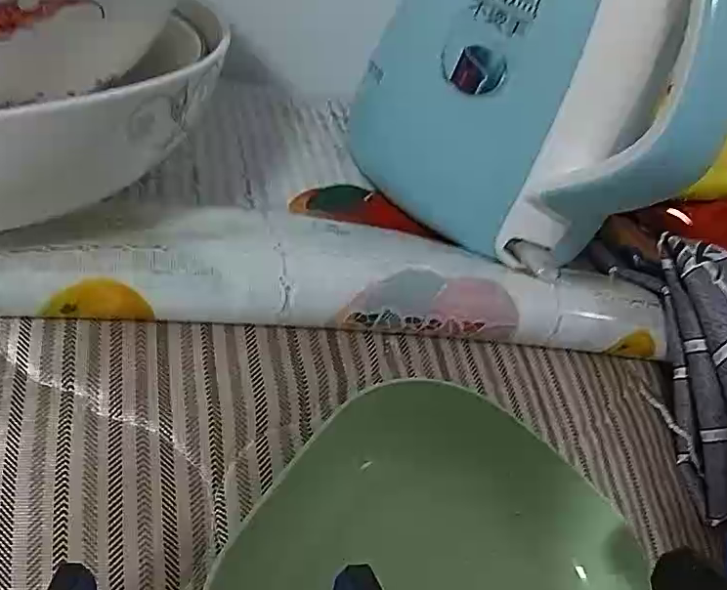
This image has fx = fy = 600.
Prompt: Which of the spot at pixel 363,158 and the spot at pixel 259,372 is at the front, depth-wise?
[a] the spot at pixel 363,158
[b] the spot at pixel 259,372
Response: [b]

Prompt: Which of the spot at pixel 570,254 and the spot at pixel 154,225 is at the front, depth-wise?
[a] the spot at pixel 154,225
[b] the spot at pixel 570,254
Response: [a]

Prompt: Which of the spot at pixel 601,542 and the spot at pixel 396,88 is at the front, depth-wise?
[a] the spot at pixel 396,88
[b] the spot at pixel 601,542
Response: [b]

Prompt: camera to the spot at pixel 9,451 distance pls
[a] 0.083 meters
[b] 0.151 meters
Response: [b]

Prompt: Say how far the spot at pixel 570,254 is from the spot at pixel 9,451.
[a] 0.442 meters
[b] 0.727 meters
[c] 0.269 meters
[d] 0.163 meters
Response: [c]

